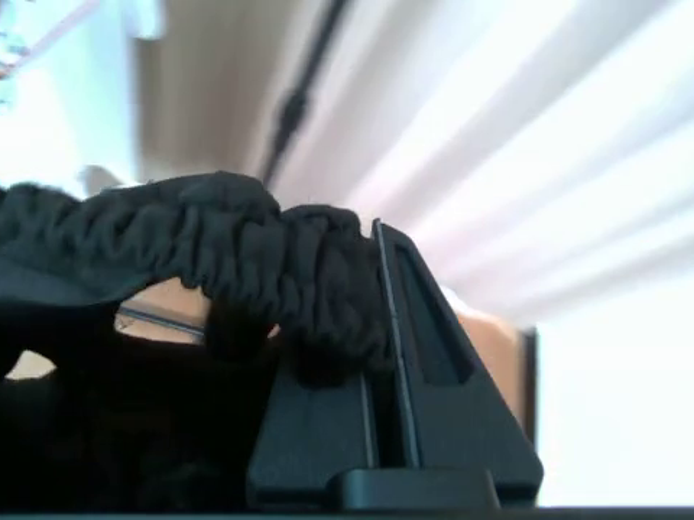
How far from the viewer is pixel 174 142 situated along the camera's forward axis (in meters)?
1.11

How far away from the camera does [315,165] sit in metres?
0.99

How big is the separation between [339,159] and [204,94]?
297 millimetres

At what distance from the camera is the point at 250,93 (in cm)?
88.9

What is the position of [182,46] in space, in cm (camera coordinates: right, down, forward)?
(-28.4, -37.0, 80.1)

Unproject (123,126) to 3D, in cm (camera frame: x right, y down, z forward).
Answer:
(-46.4, -27.8, 95.6)

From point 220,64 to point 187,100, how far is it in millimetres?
154

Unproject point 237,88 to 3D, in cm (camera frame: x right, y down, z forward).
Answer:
(-20.8, -32.7, 88.9)

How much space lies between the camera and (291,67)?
79.9 centimetres

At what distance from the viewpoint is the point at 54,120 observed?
0.81 m

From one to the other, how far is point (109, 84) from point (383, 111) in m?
0.48

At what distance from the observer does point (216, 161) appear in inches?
45.01

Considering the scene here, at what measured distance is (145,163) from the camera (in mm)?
1161

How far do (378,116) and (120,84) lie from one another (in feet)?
1.53

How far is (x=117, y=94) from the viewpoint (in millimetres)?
849

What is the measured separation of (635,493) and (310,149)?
965 mm

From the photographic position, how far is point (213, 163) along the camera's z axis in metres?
1.15

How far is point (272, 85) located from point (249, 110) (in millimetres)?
108
